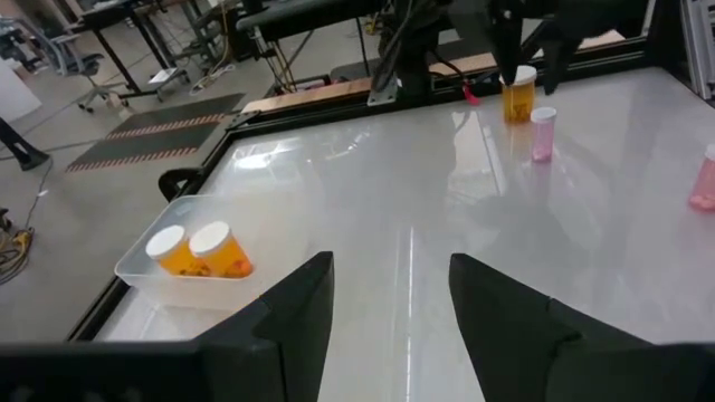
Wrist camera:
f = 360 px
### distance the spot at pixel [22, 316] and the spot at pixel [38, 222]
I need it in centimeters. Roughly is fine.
It comes to 99 centimeters.

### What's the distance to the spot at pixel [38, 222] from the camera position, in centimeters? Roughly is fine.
Depth: 248 centimeters.

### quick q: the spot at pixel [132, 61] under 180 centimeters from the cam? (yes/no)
No

